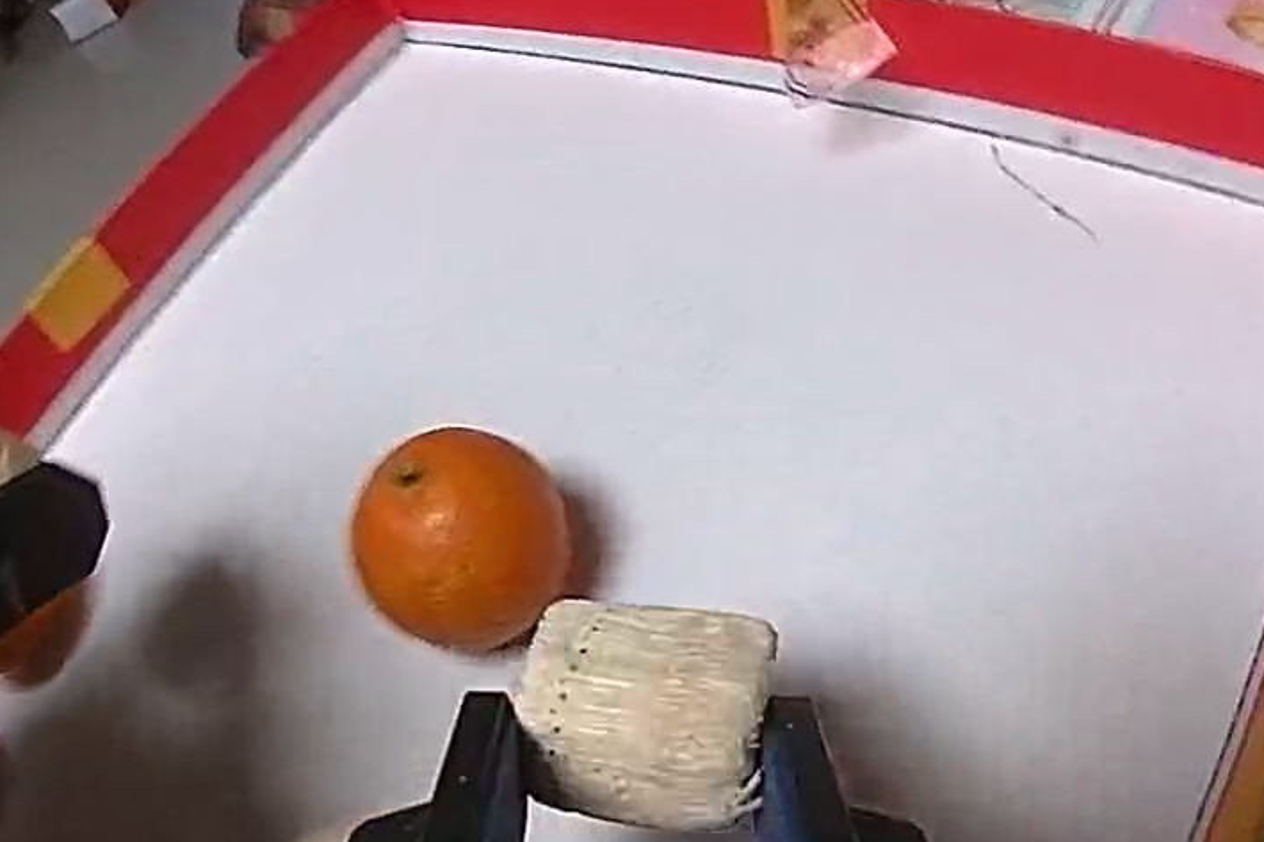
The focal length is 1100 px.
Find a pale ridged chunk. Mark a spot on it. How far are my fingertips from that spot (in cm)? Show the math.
Where the fingertips would meet: pixel (646, 742), depth ≈ 12.9 cm
Pale ridged chunk: pixel (647, 709), depth ≈ 11.2 cm
Ahead = object depth - fingertip depth = 11.2 - 12.9 = -1.7 cm
Right of the fingertips ≈ 0.0 cm
Down from the fingertips ≈ -0.8 cm
Straight-line distance = sqrt(ahead^2 + right^2 + down^2) = sqrt((-1.7)^2 + 0.0^2 + (-0.8)^2) = 1.9 cm
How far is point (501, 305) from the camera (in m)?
0.220
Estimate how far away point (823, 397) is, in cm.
18.4
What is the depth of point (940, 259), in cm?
19.5
